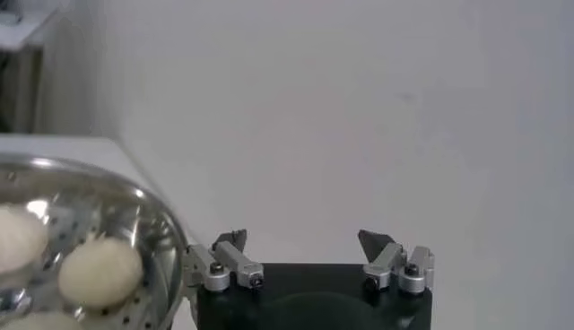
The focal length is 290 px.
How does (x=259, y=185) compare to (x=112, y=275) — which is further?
(x=259, y=185)

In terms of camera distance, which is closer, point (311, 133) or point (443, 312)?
point (443, 312)

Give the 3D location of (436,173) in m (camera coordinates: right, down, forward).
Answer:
(0.171, 0.008, 0.343)

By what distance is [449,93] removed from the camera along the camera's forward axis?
1.068ft

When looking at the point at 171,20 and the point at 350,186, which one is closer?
the point at 350,186

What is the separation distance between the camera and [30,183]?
14.27 inches

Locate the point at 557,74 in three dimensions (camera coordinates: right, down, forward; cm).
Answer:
(24.7, -8.4, 26.9)

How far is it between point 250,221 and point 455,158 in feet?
1.19

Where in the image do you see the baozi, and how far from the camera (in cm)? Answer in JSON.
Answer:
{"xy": [101, 270], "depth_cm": 31.6}

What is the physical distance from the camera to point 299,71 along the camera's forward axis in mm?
462

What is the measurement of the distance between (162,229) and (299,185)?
21.4 centimetres

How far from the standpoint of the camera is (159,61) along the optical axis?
2.443 ft

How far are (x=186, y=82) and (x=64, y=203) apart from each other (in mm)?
383

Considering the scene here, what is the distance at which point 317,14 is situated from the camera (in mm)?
429

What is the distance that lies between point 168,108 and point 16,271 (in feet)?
1.63

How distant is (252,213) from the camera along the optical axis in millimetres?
550

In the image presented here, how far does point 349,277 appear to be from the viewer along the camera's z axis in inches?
6.17

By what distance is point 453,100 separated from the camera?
0.32m
